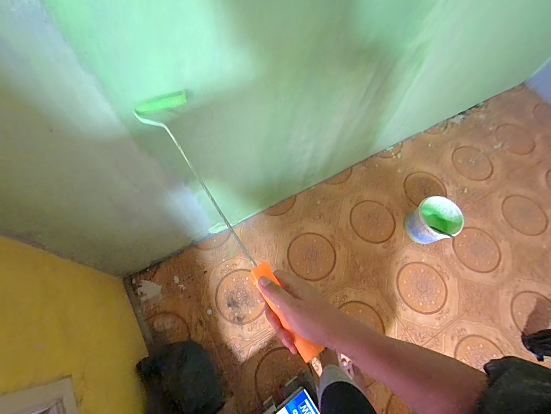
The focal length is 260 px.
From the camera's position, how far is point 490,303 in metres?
1.286

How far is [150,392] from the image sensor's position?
0.948 meters

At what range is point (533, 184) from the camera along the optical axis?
1608 mm

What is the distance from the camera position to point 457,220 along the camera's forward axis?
1.287 meters

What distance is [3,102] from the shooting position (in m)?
0.458

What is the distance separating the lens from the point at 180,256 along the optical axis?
1.357m

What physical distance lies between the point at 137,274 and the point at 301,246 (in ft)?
2.734

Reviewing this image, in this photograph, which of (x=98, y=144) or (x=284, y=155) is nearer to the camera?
(x=98, y=144)

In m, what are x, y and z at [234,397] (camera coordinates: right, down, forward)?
(-0.162, 0.744, 1.033)

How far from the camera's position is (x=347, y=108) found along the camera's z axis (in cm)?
105.0

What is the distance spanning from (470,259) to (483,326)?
31.8cm

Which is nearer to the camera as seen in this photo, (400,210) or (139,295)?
(139,295)

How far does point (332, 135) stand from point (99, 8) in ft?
3.075

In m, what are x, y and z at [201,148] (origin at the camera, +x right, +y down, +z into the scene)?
(-0.223, -0.175, 0.793)

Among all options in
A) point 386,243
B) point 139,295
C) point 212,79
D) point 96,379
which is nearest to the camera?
point 212,79

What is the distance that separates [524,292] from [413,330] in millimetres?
611

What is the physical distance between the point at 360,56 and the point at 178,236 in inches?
40.45

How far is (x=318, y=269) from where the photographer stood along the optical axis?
1347mm

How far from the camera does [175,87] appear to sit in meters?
0.572

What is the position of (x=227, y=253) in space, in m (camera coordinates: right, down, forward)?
(-0.246, 0.237, 1.351)

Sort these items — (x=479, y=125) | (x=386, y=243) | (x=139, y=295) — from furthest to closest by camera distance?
(x=479, y=125)
(x=386, y=243)
(x=139, y=295)

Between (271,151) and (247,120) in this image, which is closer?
(247,120)

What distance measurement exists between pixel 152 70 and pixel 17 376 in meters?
0.696
